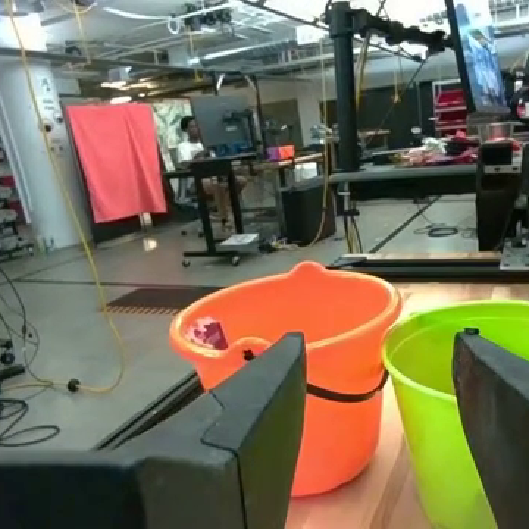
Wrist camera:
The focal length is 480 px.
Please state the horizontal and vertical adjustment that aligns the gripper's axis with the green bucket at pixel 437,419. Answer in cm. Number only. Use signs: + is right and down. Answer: (4.3, 10.8)
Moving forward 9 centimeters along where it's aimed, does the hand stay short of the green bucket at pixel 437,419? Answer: Yes.
